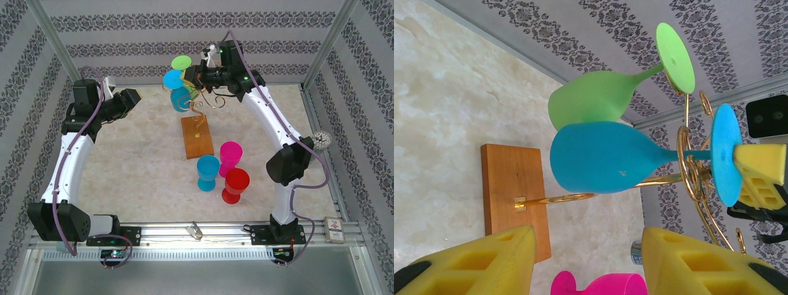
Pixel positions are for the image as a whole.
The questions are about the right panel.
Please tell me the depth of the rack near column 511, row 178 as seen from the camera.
16.7 inches
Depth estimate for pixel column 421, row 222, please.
12.7 inches
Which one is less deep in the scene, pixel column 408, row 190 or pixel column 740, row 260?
Pixel column 740, row 260
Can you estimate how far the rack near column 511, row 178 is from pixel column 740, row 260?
15.8 inches
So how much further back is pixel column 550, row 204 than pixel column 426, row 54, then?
5.3 inches
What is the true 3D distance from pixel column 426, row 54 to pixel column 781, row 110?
18.9 inches
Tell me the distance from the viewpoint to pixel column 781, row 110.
9.5 inches
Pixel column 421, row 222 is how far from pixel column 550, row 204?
9.4 inches
